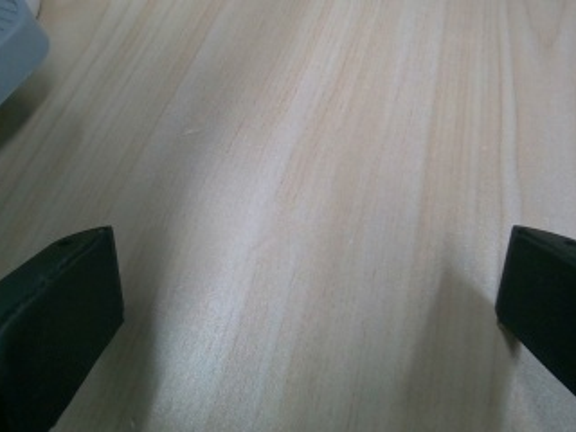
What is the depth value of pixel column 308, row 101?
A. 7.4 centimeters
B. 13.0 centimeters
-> B
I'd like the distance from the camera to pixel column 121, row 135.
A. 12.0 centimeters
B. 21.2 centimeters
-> A
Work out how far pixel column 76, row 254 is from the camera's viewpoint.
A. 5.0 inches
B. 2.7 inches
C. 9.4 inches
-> B
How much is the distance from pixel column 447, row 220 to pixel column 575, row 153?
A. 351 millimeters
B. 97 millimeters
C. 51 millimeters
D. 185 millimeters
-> C
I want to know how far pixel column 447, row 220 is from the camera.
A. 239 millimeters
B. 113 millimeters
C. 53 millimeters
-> B
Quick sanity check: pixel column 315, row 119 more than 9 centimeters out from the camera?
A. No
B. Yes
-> B
